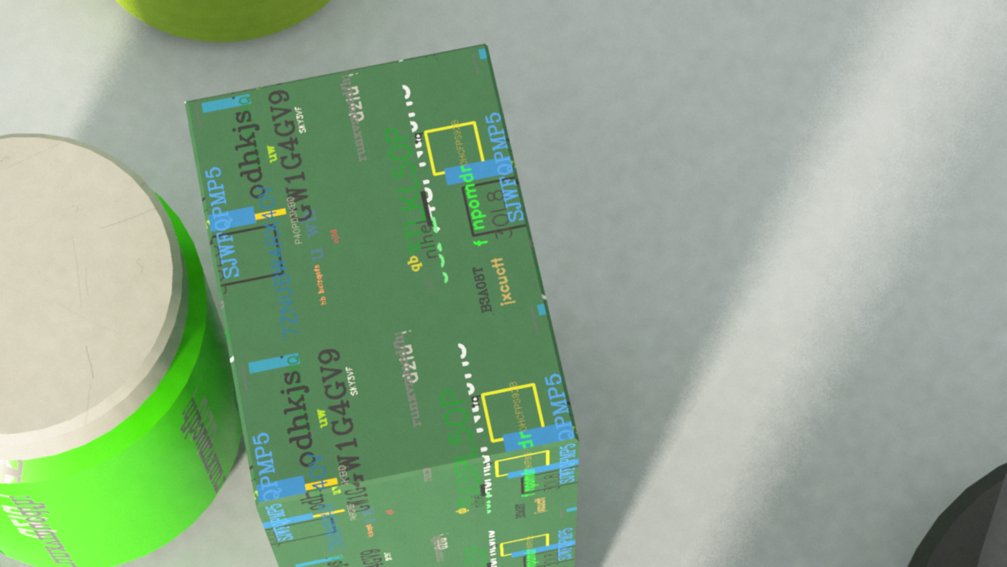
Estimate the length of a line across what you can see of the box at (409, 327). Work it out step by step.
Real size ≈ 6.7 cm
Opposite edges: (230, 361), (546, 302)
Size in the image = √((546 − 230)² + (361 − 302)²) = 321 px
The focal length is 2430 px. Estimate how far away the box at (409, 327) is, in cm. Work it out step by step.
Distance = focal length × real size / size in the image = 2430 × 6.7 / 321 = 50.7 cm
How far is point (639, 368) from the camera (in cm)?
67.1
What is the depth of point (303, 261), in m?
0.517
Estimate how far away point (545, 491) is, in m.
0.529
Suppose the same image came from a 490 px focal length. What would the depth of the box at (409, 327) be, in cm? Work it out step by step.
Distance = focal length × real size / size in the image = 490 × 6.7 / 321 = 10.2 cm
